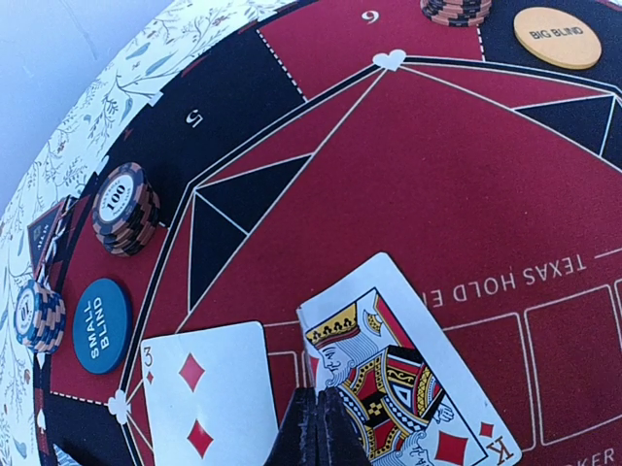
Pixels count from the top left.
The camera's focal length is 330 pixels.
Say which is nearer to the lens: point (262,41) or point (466,171).
[a] point (262,41) [b] point (466,171)
=> b
Say which is nearer to the lens: point (454,408) or point (223,282).
[a] point (454,408) [b] point (223,282)
=> a
Say which is nearer to the lens: point (490,270) or point (148,343).
[a] point (148,343) [b] point (490,270)
=> b
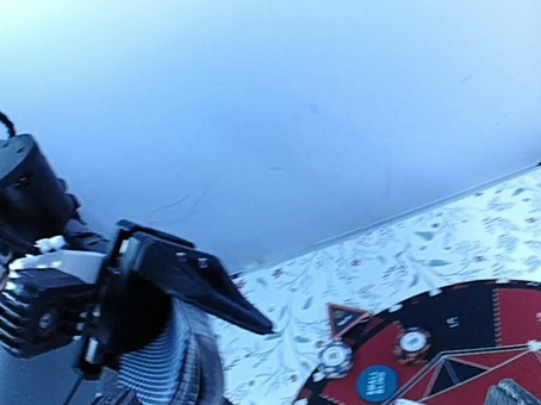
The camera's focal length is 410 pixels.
Say which is nearer to the lens: point (235,42) or point (153,279).
[a] point (153,279) [b] point (235,42)
=> a
Say which is nearer to the lens: point (315,111) or point (350,201).
[a] point (315,111) [b] point (350,201)
=> a
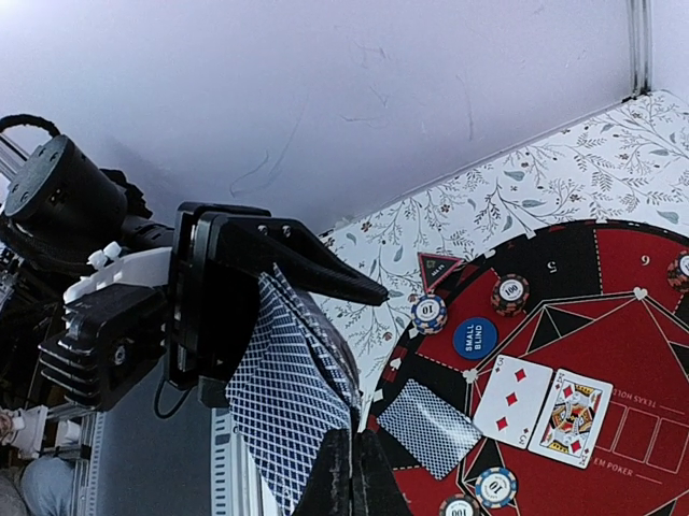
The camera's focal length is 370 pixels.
Say which is nearer to the lens: point (395,427) or point (266,296).
[a] point (395,427) [b] point (266,296)
=> b
Say which is nearer to the lens: point (511,66) or point (474,388).
[a] point (511,66) [b] point (474,388)
=> b
